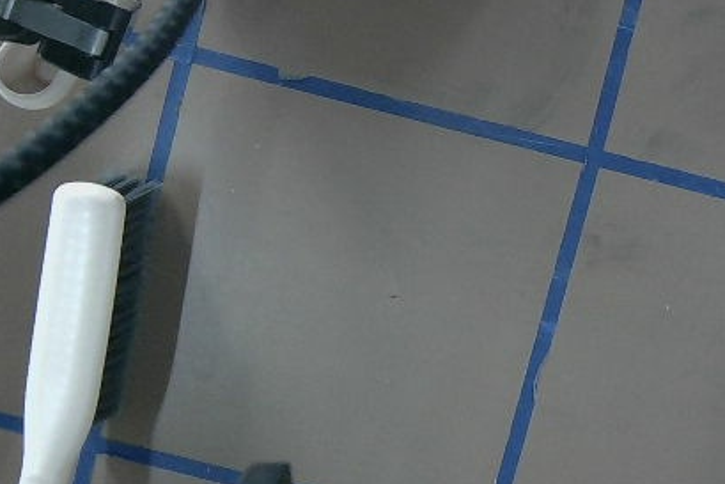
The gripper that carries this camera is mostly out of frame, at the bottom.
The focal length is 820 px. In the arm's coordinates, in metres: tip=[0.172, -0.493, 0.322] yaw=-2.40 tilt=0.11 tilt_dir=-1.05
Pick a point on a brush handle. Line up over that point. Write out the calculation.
Brush handle: pixel (87, 215)
Where the gripper would land: (492, 281)
Gap right in the image ≈ -0.210 m
Gap up in the image ≈ 0.046 m
Image right, in the arm's axes = (cos(yaw), sin(yaw)) = (cos(-2.40), sin(-2.40)) = (-0.737, -0.675)
Image up, in the arm's axes = (-sin(yaw), cos(yaw)) = (0.675, -0.737)
Move = gap right × image right + gap up × image up = -0.210 × (-0.737, -0.675) + 0.046 × (0.675, -0.737) = (0.186, 0.108) m
Goal = tip + move = (0.172, -0.493) + (0.186, 0.108) = (0.358, -0.385) m
Distance to move = √(0.186² + 0.108²) = 0.215 m
Lined up already (within 0.02 m)? 0.215 ≥ 0.02, so no
